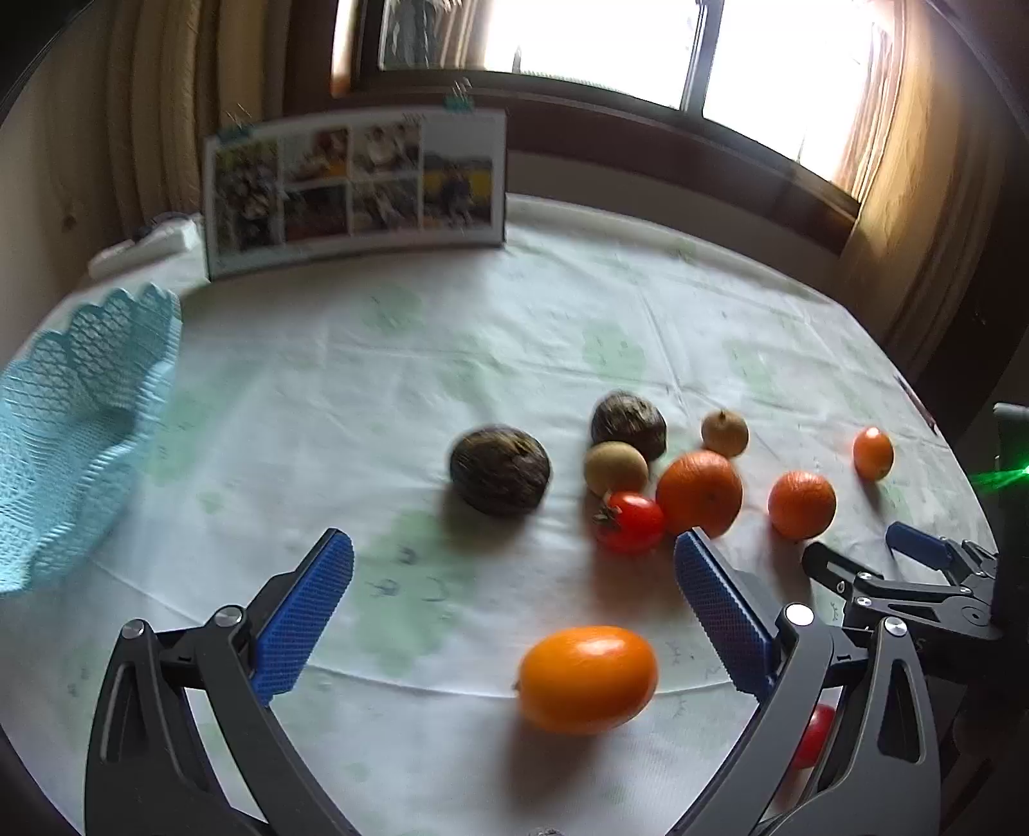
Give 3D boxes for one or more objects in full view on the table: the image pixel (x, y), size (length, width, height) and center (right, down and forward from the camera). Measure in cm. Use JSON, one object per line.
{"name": "red tomato", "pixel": [627, 523], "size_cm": [2.7, 2.0, 2.2], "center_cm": [4.4, 4.5, 14.9]}

